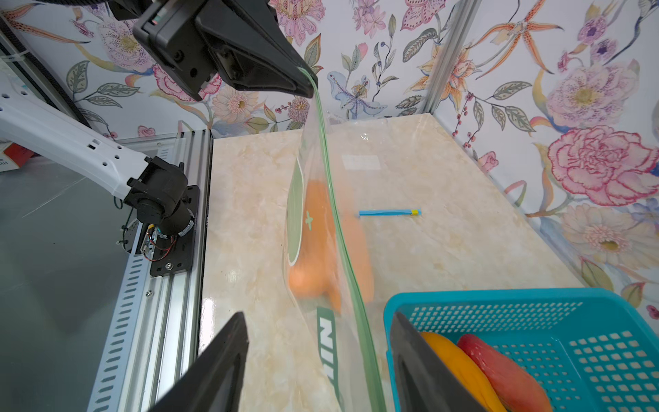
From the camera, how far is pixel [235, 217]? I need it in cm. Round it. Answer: Close to 51 centimetres.
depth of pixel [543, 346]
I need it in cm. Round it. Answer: 37 centimetres.
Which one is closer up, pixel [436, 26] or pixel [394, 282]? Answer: I'd say pixel [394, 282].
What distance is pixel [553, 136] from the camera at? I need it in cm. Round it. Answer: About 47 centimetres.
